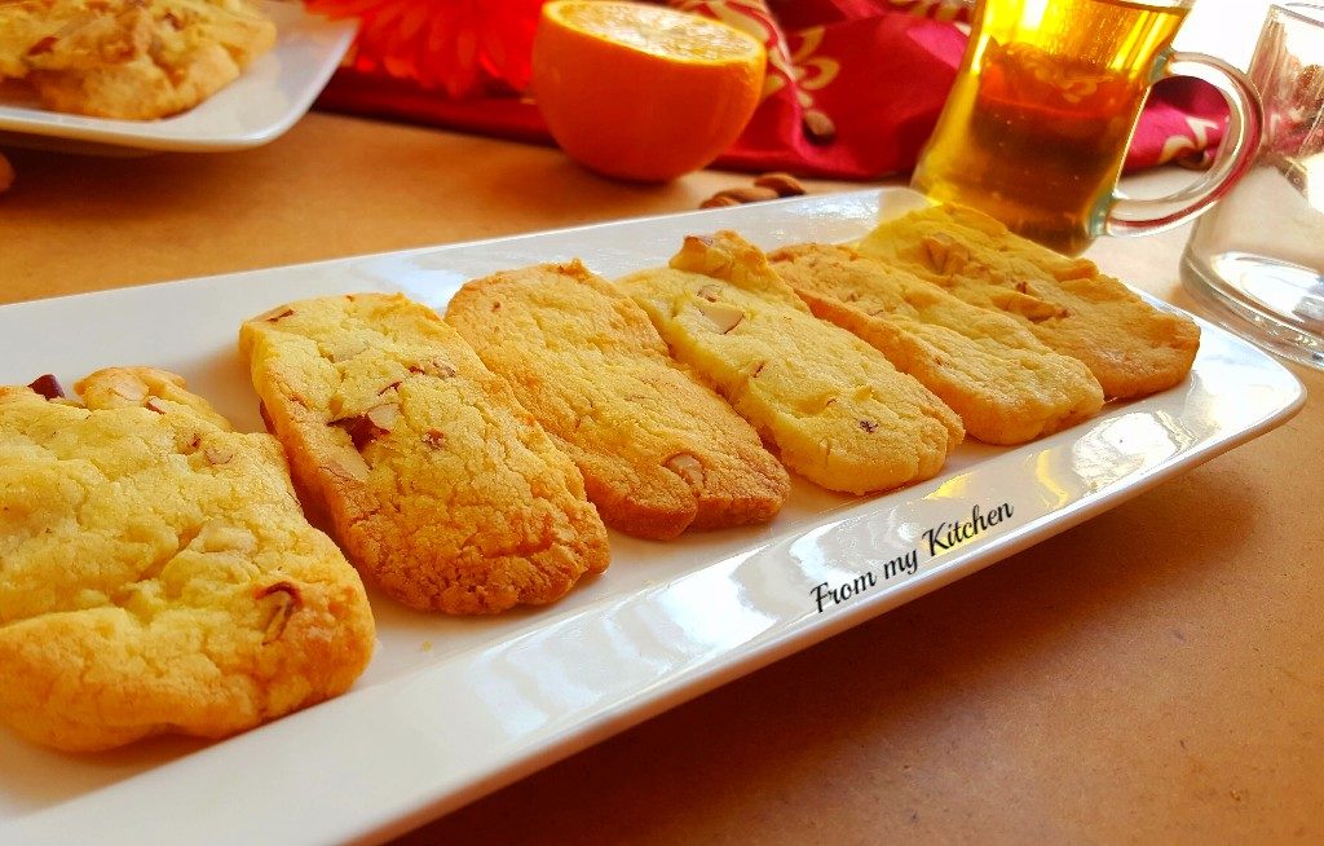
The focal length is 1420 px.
The glass mug handle at pixel (1222, 166) has a width of 4cm.
To fit around the shortbread cookie at pixel (420, 455), the fingers should spread 4cm.
Comparing how far the glass mug handle at pixel (1222, 166) and the shortbread cookie at pixel (420, 455) are from the camera, the farther is the glass mug handle.
The distance separating the glass mug handle at pixel (1222, 166) and the shortbread cookie at pixel (420, 455) is roughly 26cm.
